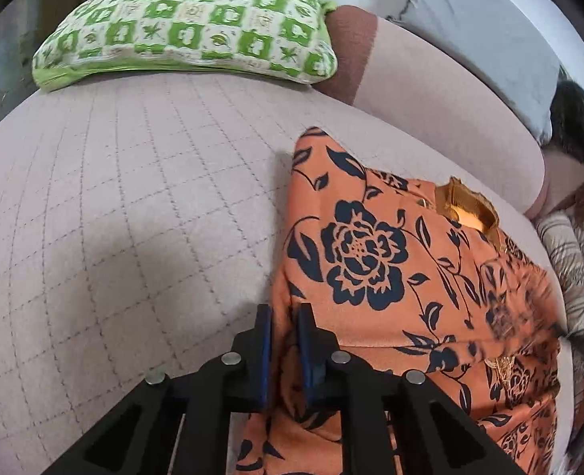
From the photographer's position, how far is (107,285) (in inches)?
3.99

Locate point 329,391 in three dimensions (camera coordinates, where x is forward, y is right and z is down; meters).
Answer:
(0.068, 0.013, 0.050)

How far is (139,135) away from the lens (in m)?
0.17

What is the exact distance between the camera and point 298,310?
11.2cm

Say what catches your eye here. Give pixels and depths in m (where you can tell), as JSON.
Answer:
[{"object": "green pillow", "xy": [186, 25]}, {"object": "orange garment", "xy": [402, 277], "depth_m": 0.152}]

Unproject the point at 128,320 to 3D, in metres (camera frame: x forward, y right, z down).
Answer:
(0.097, -0.080, 0.040)

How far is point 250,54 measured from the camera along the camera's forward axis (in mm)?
251

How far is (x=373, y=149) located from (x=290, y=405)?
295mm

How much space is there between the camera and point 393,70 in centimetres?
35.1

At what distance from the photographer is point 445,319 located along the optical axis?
146 millimetres

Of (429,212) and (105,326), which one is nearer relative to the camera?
(105,326)

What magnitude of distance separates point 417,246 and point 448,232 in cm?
5.9

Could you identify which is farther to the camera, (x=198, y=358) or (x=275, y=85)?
(x=275, y=85)

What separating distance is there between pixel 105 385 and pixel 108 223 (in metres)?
0.10

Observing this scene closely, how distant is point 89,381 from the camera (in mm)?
70

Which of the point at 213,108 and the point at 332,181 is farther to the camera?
the point at 213,108

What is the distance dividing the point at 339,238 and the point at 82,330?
6.19 inches

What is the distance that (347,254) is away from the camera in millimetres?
147
